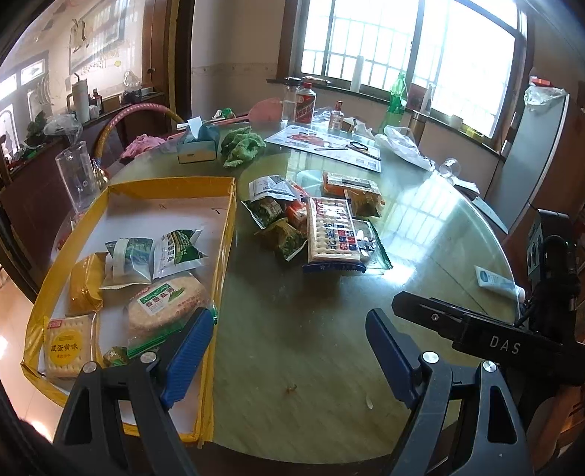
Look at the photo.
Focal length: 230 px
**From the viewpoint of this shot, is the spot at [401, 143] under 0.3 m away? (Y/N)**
N

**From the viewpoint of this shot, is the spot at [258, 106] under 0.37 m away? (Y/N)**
N

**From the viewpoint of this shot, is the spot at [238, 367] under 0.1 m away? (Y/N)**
N

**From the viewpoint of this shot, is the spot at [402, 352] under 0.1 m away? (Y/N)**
Y

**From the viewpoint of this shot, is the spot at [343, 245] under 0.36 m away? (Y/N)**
Y

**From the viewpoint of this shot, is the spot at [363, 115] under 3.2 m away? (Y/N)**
Y

